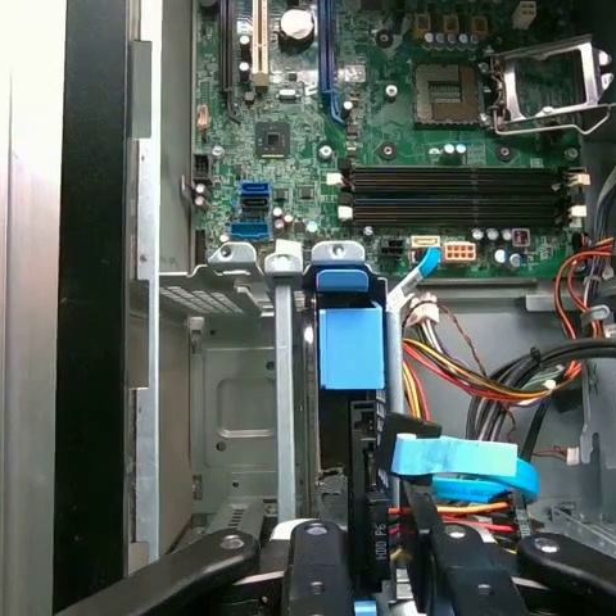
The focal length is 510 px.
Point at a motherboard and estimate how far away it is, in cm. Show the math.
Location: (348, 121)
Opposite edges: (194, 139), (578, 139)
Size in pixels = 578 - 194 = 384 px
True size ~ 24.5 cm
Distance = focal length * true size / size in pixels = 510 * 24.5 / 384 = 32.5 cm
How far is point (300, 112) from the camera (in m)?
0.319
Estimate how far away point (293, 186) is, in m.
0.314
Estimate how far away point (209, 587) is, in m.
0.095
